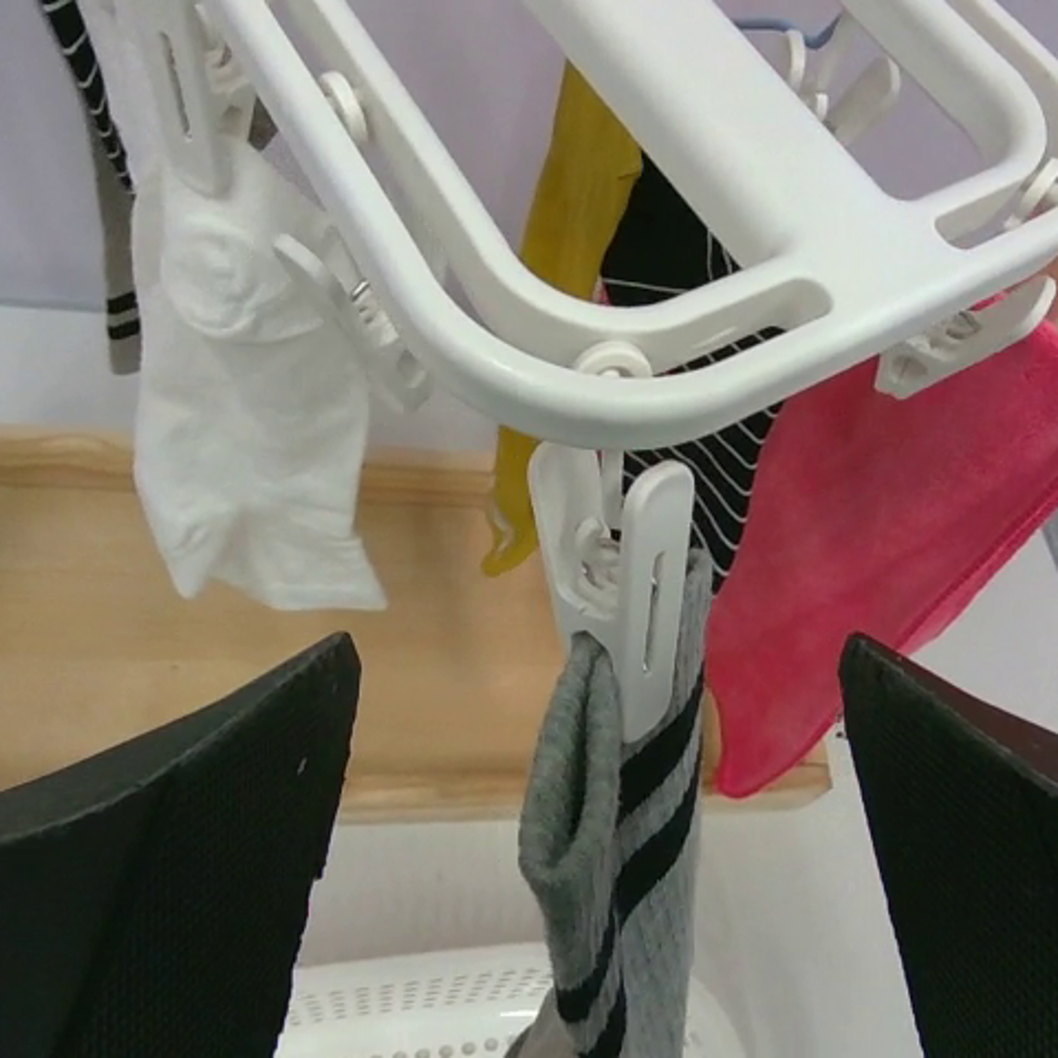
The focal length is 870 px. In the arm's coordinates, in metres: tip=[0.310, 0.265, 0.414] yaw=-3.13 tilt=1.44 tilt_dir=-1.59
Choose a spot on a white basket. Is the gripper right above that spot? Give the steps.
White basket: at (441, 1003)
Spot straight below the gripper: (591, 651)
Error right in the picture: about -0.008 m
Error up in the picture: about -0.028 m
Picture right, in the arm's axes = (cos(yaw), sin(yaw)) = (cos(-3.13), sin(-3.13)) = (-1.000, -0.012)
Picture up, in the arm's axes = (-sin(yaw), cos(yaw)) = (0.012, -1.000)
Move = error right * picture right + error up * picture up = -0.008 * (-1.000, -0.012) + (-0.028) * (0.012, -1.000) = (0.008, 0.028) m
Goal = tip + move = (0.310, 0.265) + (0.008, 0.028) = (0.318, 0.293) m
Distance to move = sqrt(0.008^2 + 0.028^2) = 0.029 m
Lined up (within 0.02 m)? 0.029 >= 0.02, so no
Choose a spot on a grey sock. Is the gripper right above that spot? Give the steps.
Grey sock: at (633, 854)
Spot straight below the gripper: (591, 651)
Error right in the picture: about 0.012 m
Error up in the picture: about -0.029 m
Picture right, in the arm's axes = (cos(yaw), sin(yaw)) = (cos(-3.13), sin(-3.13)) = (-1.000, -0.012)
Picture up, in the arm's axes = (-sin(yaw), cos(yaw)) = (0.012, -1.000)
Move = error right * picture right + error up * picture up = 0.012 * (-1.000, -0.012) + (-0.029) * (0.012, -1.000) = (-0.012, 0.029) m
Goal = tip + move = (0.310, 0.265) + (-0.012, 0.029) = (0.298, 0.294) m
Distance to move = sqrt((-0.012)^2 + 0.029^2) = 0.031 m
Lined up (within 0.02 m)? 0.031 >= 0.02, so no
